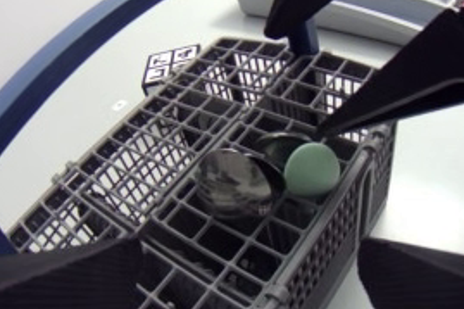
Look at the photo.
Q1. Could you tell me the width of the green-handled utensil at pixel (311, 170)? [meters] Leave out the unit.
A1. 0.025

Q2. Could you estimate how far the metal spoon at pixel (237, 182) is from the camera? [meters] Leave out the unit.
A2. 0.160

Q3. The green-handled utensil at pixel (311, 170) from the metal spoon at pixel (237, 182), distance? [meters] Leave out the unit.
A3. 0.031

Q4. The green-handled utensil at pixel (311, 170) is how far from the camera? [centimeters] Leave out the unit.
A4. 16.2

